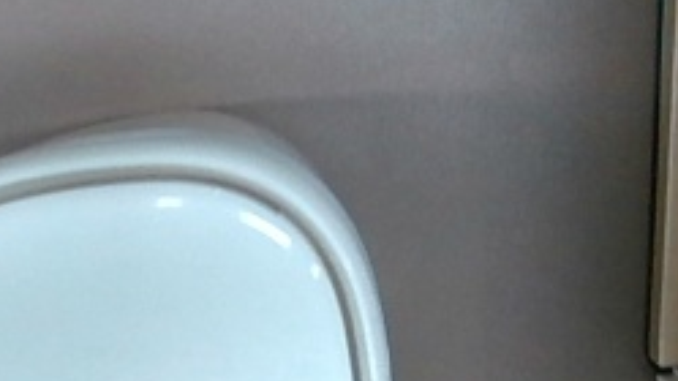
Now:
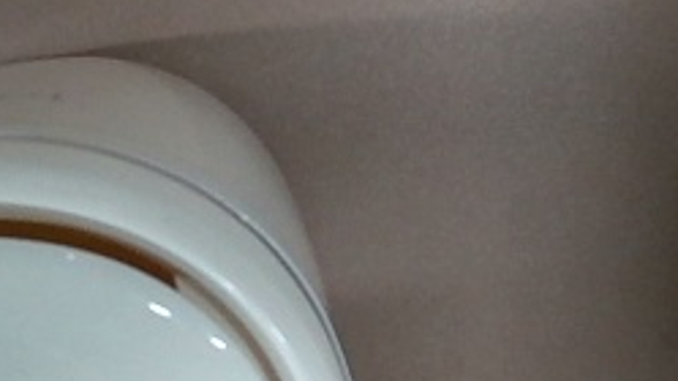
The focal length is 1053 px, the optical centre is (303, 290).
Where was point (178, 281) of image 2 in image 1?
[295, 206]
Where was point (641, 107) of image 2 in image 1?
[576, 155]
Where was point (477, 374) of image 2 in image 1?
[463, 346]
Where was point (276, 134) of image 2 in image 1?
[324, 169]
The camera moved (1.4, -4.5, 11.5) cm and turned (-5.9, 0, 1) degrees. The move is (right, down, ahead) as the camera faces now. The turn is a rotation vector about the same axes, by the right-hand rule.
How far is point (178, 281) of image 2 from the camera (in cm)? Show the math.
In image 1: (295, 206)
Lens distortion: small
With the camera's turn undone = (295, 206) rotated by (5.9, 0, -1) degrees = (292, 96)
Parallax in y = 96 − 281 = -185 px
Pixels from centre = 96 − 290 = -194 px
Depth = (focal length × move down − pixels from centre × move ahead) / parallax = (1053 × (-4.5) − (-194) × 11.5) / (-185) = (-4738.5 − (-2231)) / (-185) = -2507.5 / (-185) = 13.6 cm
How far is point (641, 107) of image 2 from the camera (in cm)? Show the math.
In image 1: (576, 155)
Lens distortion: small
With the camera's turn undone = (576, 155) rotated by (5.9, 0, -1) degrees = (578, 38)
Parallax in y = 38 − 107 = -69 px
Pixels from centre = 38 − 290 = -252 px
Depth = (focal length × move down − pixels from centre × move ahead) / parallax = (1053 × (-4.5) − (-252) × 11.5) / (-69) = (-4738.5 − (-2898)) / (-69) = -1840.5 / (-69) = 26.7 cm
